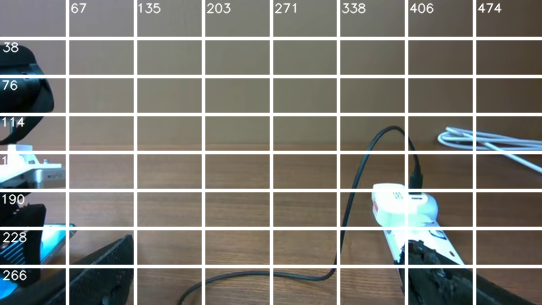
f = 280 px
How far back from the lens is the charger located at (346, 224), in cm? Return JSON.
{"answer_cm": 34.5}
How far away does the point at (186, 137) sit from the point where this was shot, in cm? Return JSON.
{"answer_cm": 66.1}
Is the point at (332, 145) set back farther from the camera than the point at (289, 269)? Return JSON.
{"answer": true}
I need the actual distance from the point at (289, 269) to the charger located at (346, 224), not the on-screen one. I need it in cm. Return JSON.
{"answer_cm": 9.2}
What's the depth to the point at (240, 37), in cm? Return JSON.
{"answer_cm": 55.2}
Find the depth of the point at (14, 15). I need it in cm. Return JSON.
{"answer_cm": 57.0}
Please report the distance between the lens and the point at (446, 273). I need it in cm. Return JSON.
{"answer_cm": 7.1}
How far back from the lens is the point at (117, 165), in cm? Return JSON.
{"answer_cm": 57.7}
